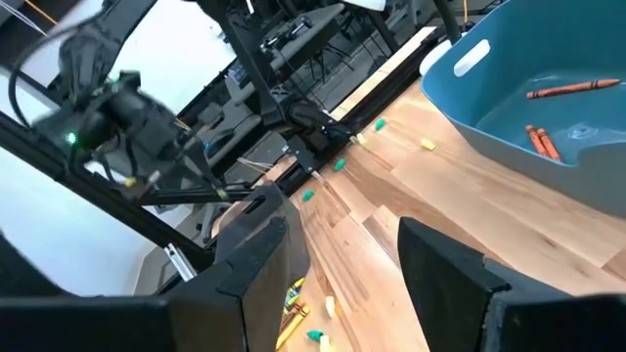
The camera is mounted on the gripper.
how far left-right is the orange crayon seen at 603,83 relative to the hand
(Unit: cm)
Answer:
It's 32.1 cm to the right.
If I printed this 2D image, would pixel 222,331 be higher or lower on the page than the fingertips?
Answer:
In the 2D image, pixel 222,331 appears lower than the fingertips.
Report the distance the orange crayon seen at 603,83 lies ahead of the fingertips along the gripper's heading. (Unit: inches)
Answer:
About 11.3 in, forward only.
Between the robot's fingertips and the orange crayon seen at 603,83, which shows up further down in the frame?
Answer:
In the frame, the robot's fingertips appear further down.
